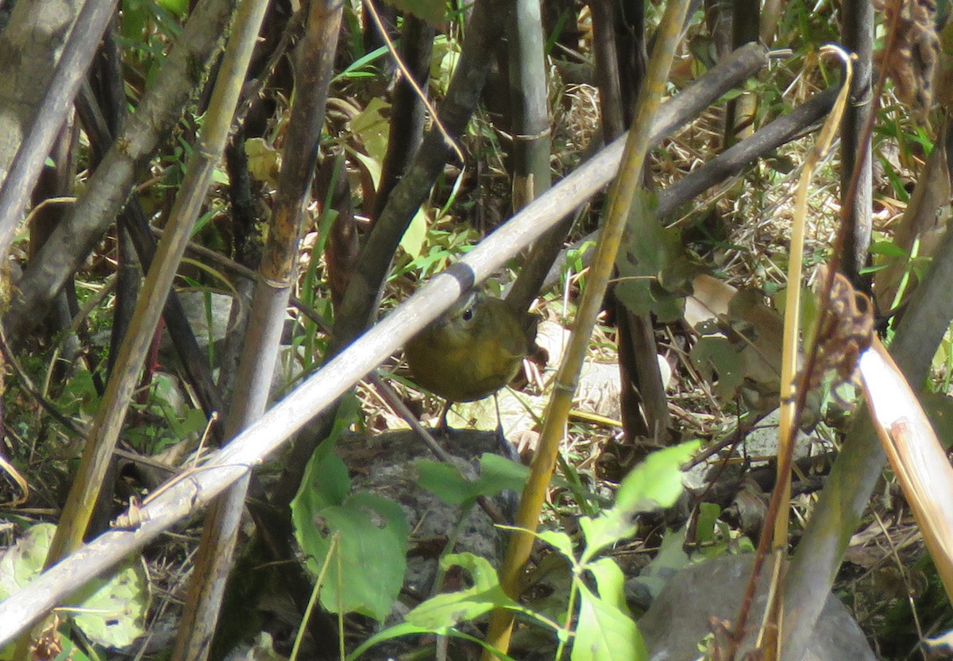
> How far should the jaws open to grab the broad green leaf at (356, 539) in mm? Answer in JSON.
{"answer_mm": 50}
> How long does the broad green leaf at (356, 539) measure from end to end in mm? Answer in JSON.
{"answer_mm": 86}
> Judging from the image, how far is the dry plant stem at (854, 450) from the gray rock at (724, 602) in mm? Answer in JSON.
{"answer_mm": 196}
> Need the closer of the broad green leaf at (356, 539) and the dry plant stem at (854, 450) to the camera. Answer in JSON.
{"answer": "dry plant stem"}
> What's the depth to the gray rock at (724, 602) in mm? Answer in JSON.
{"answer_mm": 767}
